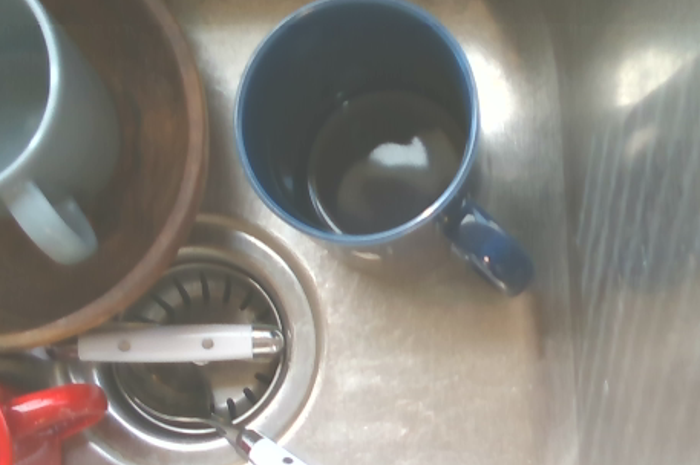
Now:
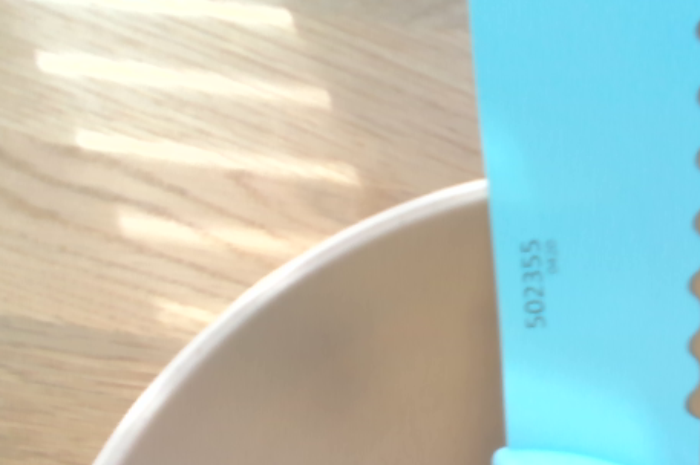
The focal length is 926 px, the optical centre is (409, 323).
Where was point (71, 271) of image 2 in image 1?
out of view
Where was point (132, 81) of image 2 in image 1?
out of view
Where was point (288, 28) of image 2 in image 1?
out of view
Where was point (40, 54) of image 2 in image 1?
out of view
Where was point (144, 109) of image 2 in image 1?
out of view
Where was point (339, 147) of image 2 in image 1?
out of view
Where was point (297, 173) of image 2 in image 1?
out of view
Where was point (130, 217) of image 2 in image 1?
out of view
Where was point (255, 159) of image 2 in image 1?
out of view
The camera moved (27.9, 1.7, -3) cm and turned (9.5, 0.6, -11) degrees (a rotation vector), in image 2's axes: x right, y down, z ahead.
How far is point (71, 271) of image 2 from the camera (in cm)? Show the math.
In image 1: out of view, so can't triangulate
Depth by eye ≈ 24.5 cm
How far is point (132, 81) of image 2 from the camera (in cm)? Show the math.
In image 1: out of view, so can't triangulate
Depth by eye ≈ 25.9 cm
